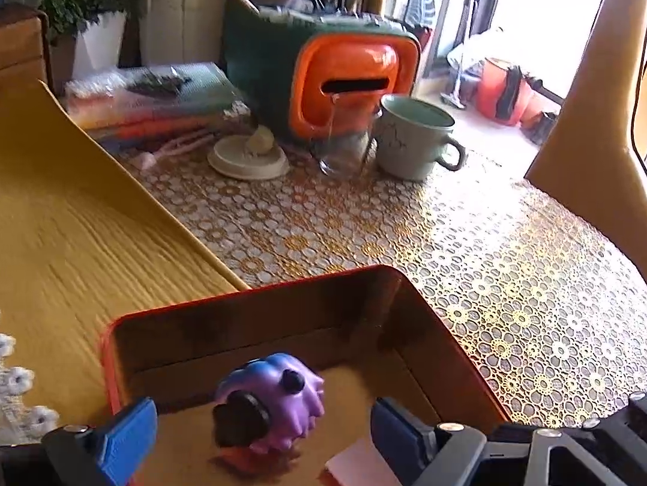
Under the convention that brightness falls off with distance from the lens in a depth image, which object shows up more dimly, the purple toy at (270, 401) or the lid at (230, 157)?
A: the lid B: the purple toy

A

By the rule that equal-sized things look smaller with distance, which of two equal-sized objects at these positions would seem smallest, the lid at (230, 157) or the purple toy at (270, 401)?
A: the purple toy B: the lid

B

